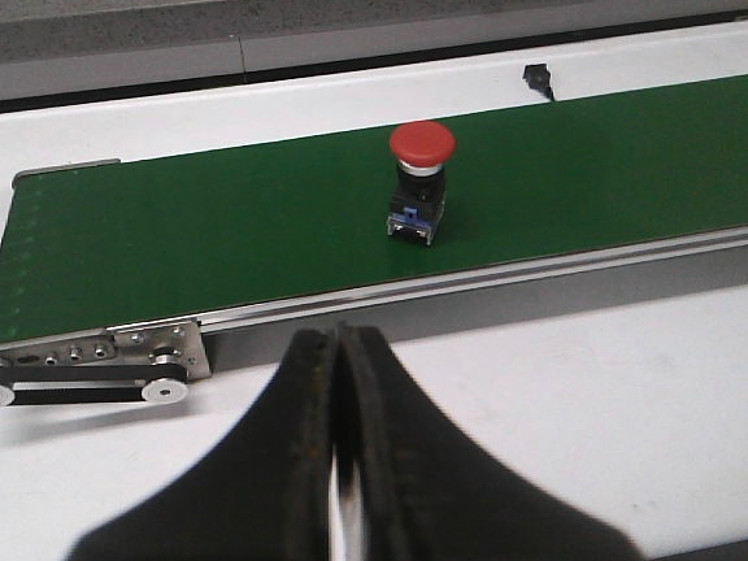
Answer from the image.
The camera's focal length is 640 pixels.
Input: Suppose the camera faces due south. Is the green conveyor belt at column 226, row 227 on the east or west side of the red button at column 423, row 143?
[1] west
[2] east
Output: [2]
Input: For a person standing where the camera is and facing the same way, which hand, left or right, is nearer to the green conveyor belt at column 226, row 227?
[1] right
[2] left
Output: [2]
